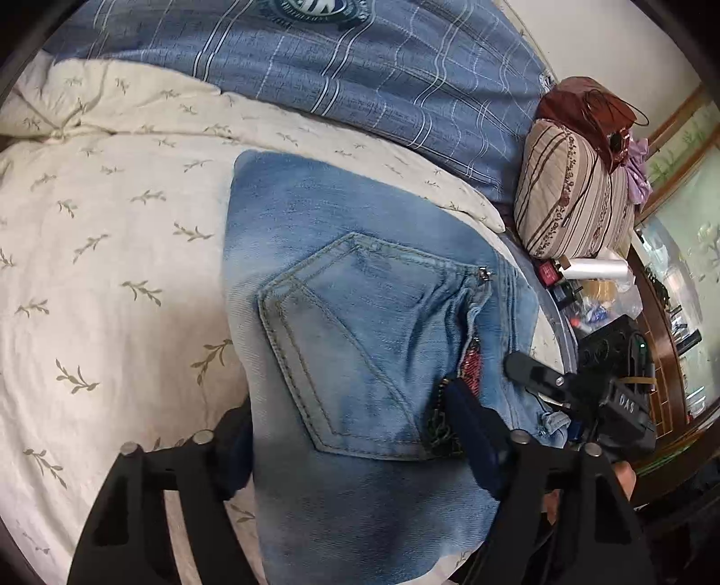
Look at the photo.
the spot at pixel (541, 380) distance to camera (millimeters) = 145
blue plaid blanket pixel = (360, 77)
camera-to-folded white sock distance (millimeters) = not in frame
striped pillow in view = yes
